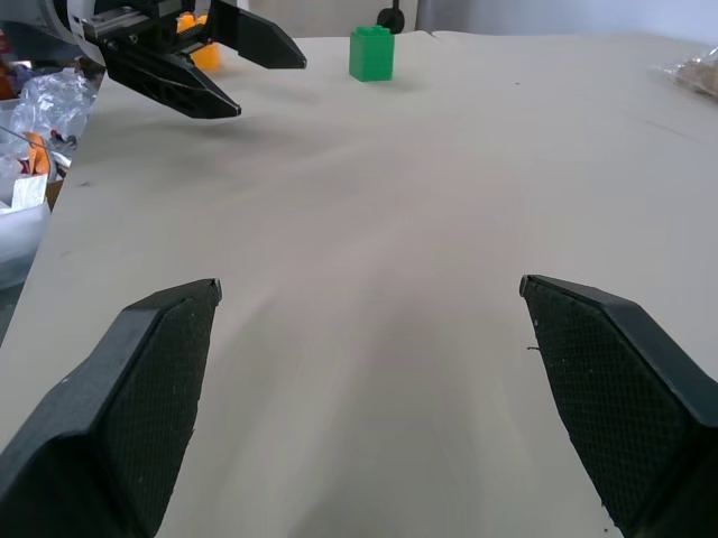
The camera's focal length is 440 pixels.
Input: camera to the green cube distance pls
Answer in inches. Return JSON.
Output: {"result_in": 15}
